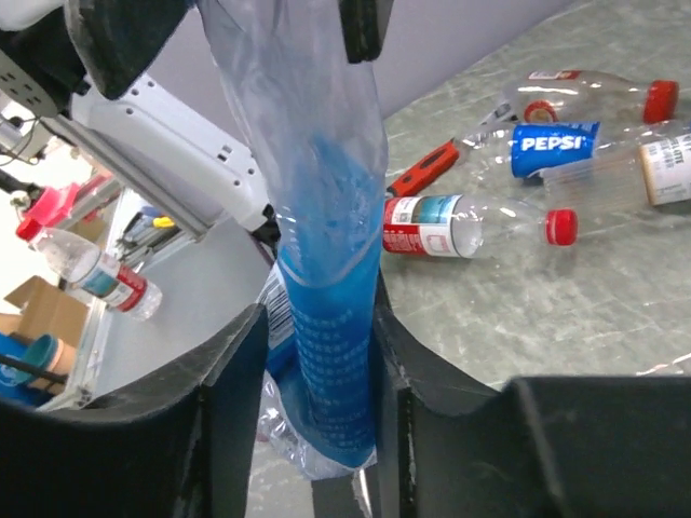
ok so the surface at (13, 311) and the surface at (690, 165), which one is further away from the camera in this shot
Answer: the surface at (13, 311)
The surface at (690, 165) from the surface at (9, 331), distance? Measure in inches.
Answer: 112.7 in
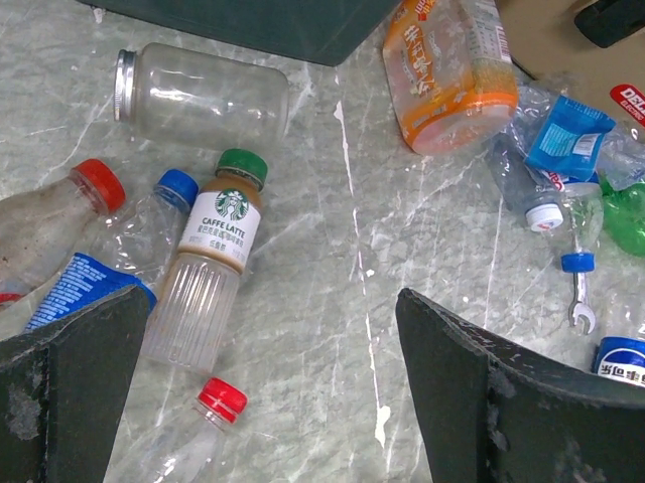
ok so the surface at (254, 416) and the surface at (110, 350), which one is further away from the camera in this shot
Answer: the surface at (254, 416)
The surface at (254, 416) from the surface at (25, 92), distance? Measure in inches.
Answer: 12.2 in
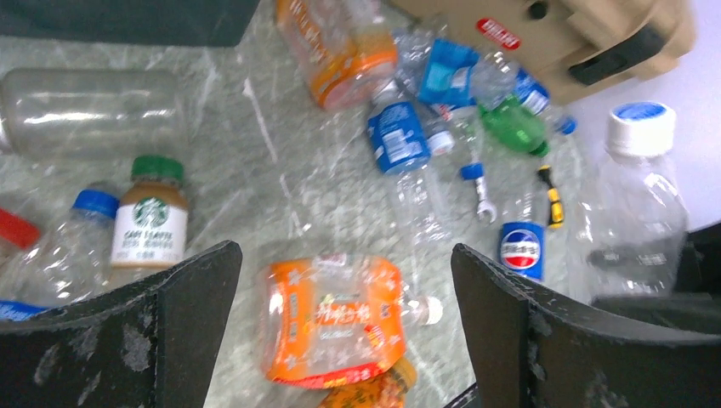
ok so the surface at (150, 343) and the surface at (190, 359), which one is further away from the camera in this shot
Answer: the surface at (190, 359)
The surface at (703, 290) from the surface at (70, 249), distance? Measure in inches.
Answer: 19.5 in
